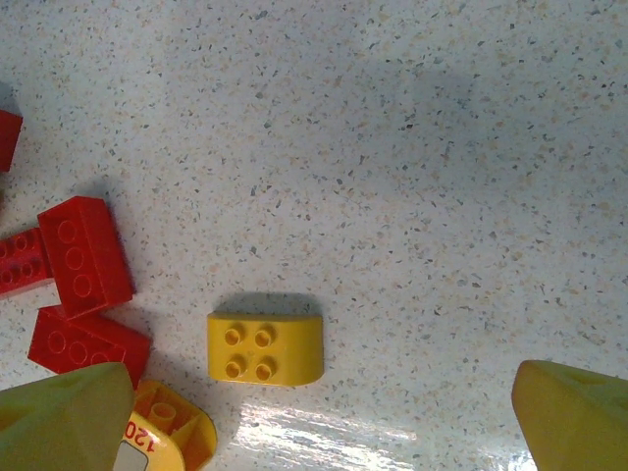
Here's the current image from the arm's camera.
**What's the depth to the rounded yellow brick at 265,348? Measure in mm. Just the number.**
186

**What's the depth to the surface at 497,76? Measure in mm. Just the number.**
177

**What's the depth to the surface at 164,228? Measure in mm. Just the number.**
224

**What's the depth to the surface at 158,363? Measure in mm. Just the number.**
224

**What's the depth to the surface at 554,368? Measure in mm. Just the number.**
83

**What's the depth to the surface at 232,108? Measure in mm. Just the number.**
213

